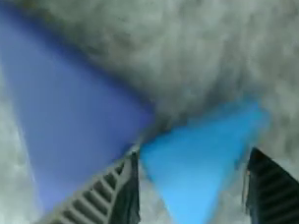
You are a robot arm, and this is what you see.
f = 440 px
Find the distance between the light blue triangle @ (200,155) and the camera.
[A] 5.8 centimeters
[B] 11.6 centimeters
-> [B]
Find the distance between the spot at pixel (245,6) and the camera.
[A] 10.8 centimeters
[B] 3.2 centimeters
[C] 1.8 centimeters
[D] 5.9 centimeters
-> [A]
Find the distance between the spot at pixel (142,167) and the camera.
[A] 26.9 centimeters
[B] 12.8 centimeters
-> [B]
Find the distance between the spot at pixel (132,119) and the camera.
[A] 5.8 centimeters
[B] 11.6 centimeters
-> [B]
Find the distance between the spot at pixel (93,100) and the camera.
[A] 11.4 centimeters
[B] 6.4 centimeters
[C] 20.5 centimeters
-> [A]
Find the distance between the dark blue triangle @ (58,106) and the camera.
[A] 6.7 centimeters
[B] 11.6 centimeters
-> [B]
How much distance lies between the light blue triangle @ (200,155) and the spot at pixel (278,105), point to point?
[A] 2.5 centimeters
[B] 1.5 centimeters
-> [A]
